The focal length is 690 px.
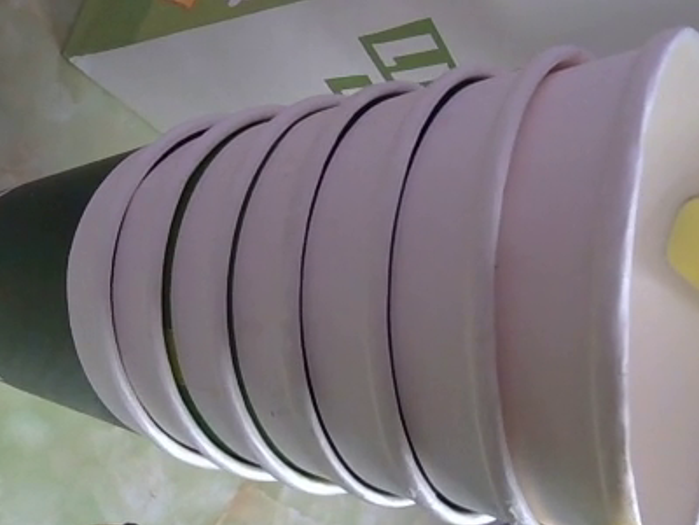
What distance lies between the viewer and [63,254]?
0.483ft

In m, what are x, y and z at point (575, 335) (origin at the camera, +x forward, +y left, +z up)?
(0.083, -0.028, -0.009)

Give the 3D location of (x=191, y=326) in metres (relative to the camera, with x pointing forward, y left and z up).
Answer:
(0.121, 0.028, -0.011)

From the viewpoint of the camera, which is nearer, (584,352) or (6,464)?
(584,352)

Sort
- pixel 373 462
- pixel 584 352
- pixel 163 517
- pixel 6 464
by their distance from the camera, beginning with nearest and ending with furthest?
pixel 584 352
pixel 373 462
pixel 6 464
pixel 163 517

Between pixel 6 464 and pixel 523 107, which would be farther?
pixel 6 464

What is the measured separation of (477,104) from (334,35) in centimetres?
11.7

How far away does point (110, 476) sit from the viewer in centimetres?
26.8

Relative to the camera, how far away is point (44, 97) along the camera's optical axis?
0.249 metres

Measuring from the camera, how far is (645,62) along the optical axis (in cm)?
9.6

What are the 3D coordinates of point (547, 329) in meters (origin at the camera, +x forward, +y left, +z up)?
(0.086, -0.025, -0.008)

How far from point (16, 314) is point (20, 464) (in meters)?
0.104

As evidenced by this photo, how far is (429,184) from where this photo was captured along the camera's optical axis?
0.100 meters

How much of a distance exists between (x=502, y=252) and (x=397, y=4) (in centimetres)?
12.7

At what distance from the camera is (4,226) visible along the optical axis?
0.564ft

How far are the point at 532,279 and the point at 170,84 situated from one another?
202 millimetres

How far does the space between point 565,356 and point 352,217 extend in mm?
38

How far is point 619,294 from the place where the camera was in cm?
8.0

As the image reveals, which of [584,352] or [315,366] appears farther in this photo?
[315,366]

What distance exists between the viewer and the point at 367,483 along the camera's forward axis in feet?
0.367

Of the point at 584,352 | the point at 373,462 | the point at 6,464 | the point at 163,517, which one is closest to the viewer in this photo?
the point at 584,352

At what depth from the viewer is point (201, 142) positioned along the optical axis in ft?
0.460

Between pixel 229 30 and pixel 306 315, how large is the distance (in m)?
0.142
